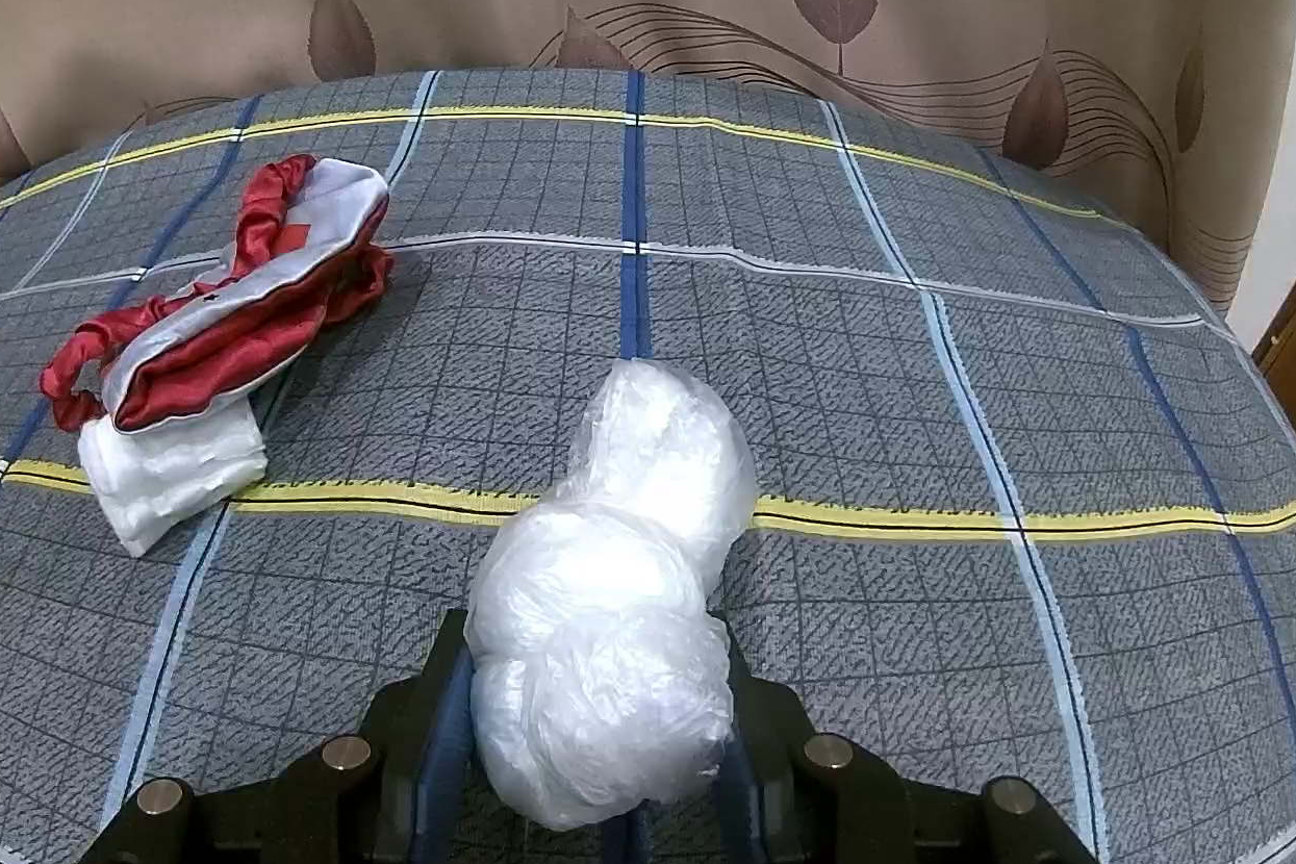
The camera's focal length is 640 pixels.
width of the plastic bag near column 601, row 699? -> about 3.7 centimeters
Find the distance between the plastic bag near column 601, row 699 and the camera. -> about 8.5 centimeters
